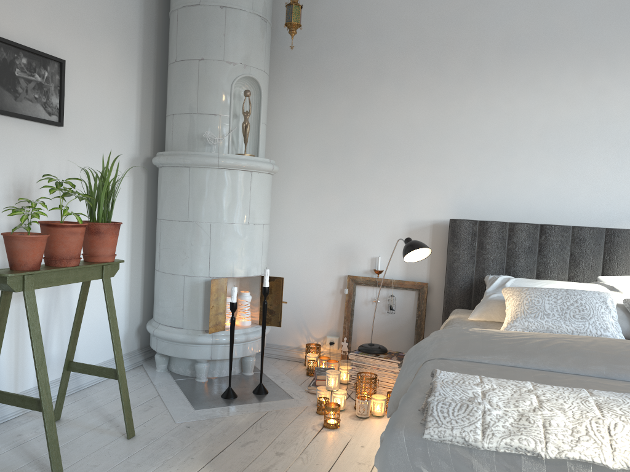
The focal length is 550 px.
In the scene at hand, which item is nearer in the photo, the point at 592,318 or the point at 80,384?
the point at 592,318

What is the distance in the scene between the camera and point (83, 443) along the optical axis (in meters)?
2.35

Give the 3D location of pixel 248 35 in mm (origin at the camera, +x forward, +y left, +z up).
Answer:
(3186, 386, 1228)

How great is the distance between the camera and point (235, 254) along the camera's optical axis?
10.5 ft

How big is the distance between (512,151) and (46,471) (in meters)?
2.90

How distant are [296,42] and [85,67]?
1410mm

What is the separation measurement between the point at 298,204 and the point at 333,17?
1.26 metres

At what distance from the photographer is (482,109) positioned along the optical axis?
3.33m

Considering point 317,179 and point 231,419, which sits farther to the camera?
point 317,179

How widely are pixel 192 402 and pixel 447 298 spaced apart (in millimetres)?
1592

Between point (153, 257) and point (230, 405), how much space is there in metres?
1.24

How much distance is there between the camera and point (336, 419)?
265cm

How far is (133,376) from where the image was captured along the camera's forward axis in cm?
326

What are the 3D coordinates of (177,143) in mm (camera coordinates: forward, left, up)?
(3210, 809, 604)

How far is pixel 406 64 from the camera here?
136 inches

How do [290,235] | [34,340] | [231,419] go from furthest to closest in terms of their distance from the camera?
[290,235]
[231,419]
[34,340]

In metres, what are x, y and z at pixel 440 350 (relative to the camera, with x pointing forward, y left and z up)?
(2.15, -0.50, -0.41)

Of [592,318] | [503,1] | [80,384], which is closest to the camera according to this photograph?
[592,318]

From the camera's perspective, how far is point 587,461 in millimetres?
1243

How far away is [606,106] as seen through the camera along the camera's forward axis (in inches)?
123

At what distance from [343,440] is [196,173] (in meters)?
1.65

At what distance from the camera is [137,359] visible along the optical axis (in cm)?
347

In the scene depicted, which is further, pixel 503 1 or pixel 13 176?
pixel 503 1
